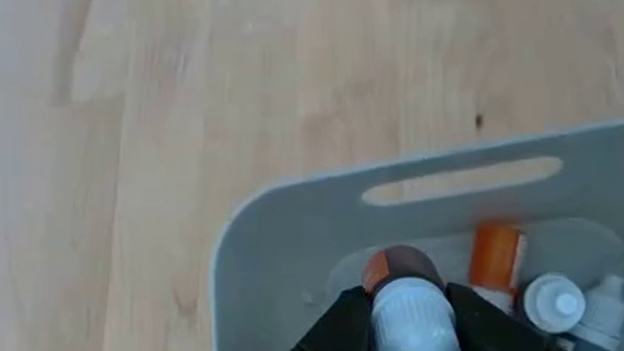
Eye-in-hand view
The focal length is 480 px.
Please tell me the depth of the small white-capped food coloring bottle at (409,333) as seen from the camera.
Around 7.7 cm.
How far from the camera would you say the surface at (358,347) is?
Around 7.3 cm.
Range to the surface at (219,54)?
Around 24.4 cm.
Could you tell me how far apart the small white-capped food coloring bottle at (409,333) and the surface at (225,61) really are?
Around 19.1 cm.
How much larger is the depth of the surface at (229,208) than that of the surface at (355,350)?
Around 14.7 cm.
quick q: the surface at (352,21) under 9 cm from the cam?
No.
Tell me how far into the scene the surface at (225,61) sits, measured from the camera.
Around 24.1 cm.
